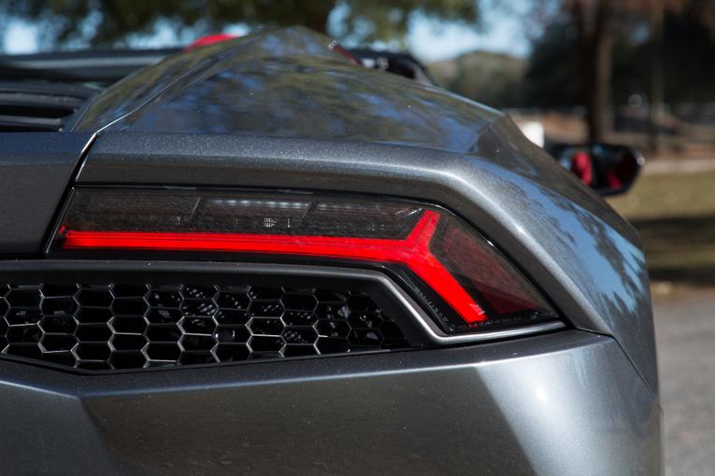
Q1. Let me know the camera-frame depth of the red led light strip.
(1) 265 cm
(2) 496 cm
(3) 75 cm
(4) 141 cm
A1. 4

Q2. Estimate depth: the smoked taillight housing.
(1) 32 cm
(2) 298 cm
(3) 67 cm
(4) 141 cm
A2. 4

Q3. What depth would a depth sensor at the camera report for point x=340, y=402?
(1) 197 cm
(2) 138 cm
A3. 2

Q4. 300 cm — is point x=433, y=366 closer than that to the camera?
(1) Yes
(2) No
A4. 1

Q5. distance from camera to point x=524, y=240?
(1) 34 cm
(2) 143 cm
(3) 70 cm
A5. 2

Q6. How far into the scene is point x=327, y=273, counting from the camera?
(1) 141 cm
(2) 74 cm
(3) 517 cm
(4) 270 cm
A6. 1

